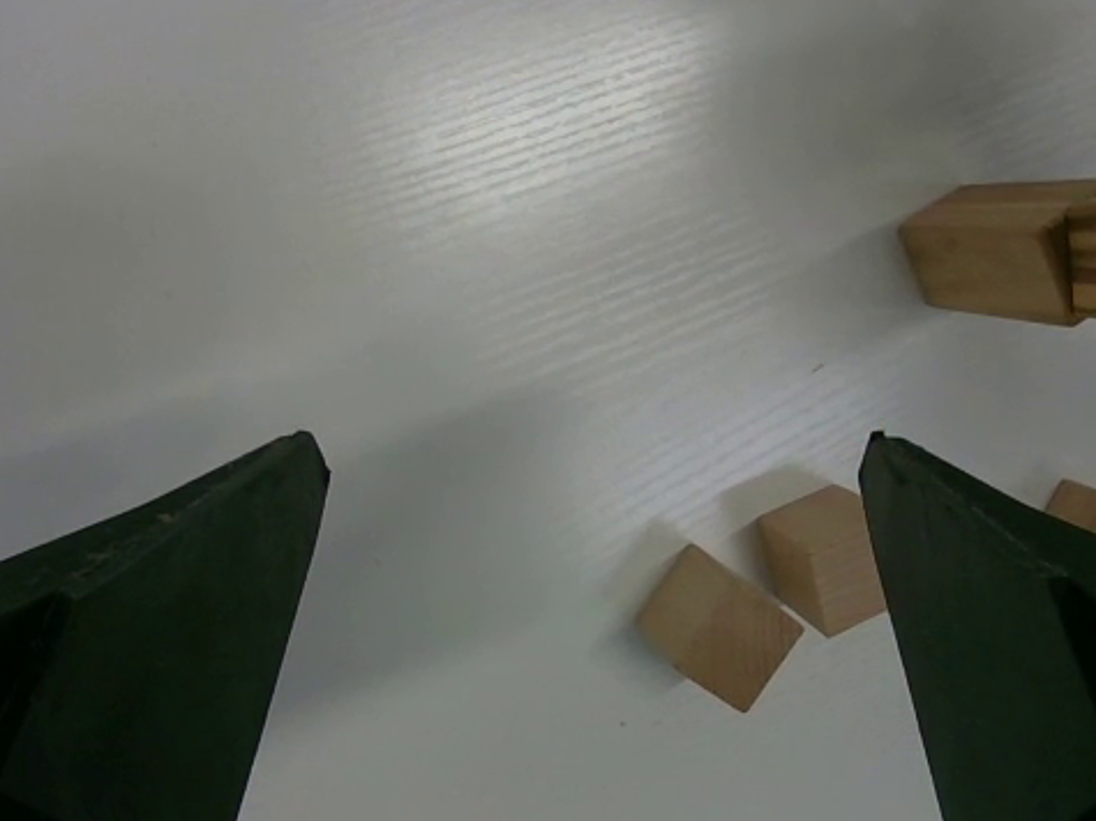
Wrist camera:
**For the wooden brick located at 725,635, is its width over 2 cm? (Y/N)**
Y

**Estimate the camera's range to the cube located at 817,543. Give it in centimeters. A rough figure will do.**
Around 26 cm.

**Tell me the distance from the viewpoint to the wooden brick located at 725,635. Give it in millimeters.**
The camera is 247 mm from the wooden brick located at 725,635.

